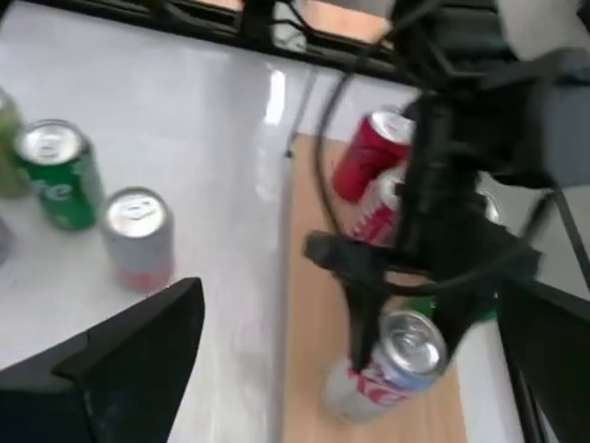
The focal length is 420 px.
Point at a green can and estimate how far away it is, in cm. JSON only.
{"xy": [54, 148], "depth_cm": 37.8}
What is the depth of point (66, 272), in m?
0.454
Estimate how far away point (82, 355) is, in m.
0.066
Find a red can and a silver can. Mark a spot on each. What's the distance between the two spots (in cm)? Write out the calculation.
Red can: pixel (377, 152), depth ≈ 45.2 cm
Silver can: pixel (135, 213), depth ≈ 37.4 cm
Offset in the image plane ≈ 24.1 cm
Depth offset = 45.2 − 37.4 = 7.8 cm
Distance = √(offset in the image plane² + depth offset²) = √(24.1² + 7.8²) = 25.3 cm
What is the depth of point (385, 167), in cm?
46.7
